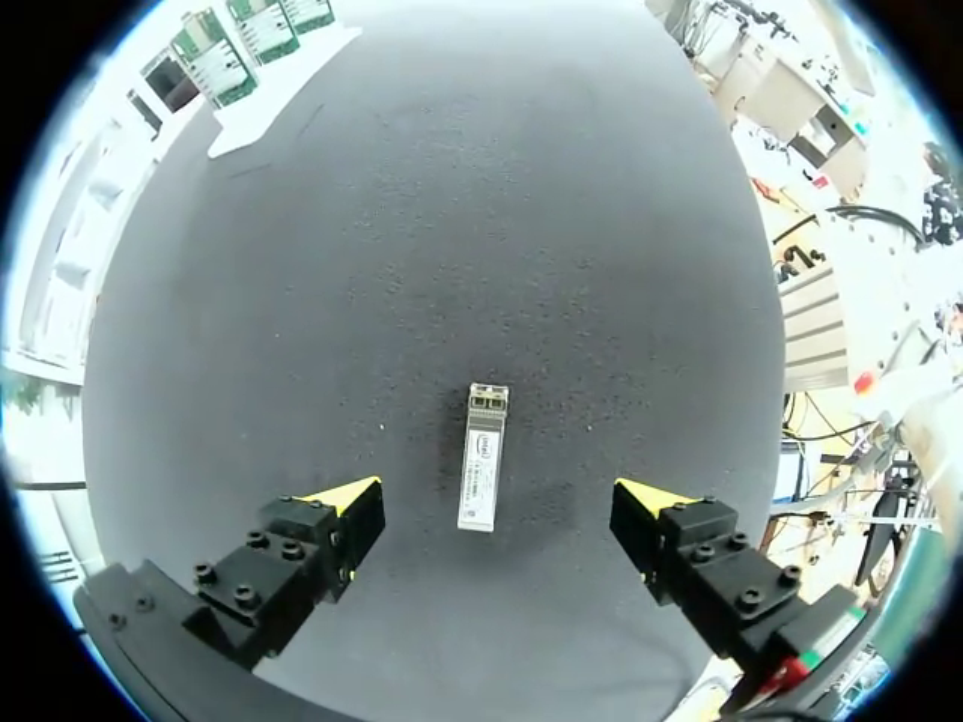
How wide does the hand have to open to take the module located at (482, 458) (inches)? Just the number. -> 0.5
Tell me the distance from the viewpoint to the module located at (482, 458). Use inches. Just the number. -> 4.3
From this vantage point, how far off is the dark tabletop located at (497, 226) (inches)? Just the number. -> 5.1
